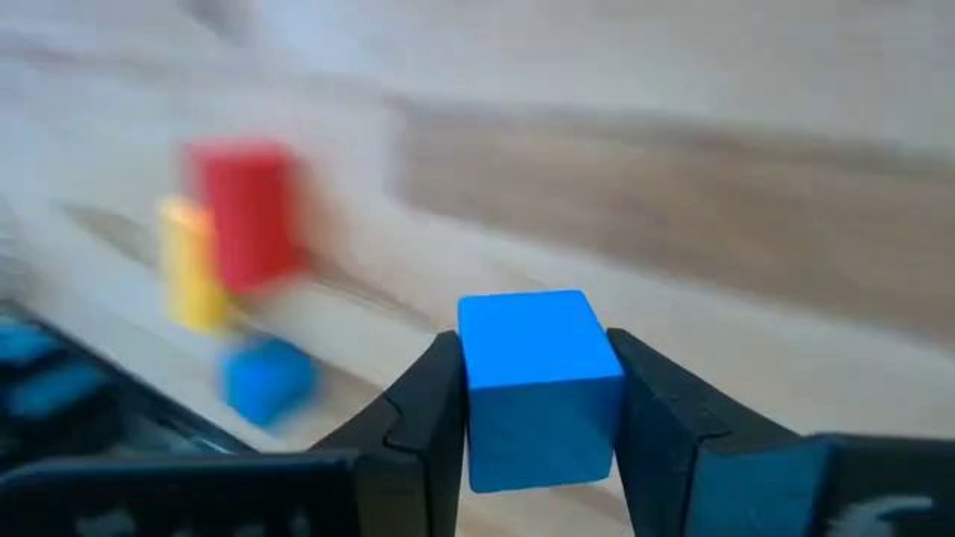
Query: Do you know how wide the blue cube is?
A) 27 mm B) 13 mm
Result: A
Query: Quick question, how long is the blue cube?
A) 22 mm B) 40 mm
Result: B
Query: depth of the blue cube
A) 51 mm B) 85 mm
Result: B
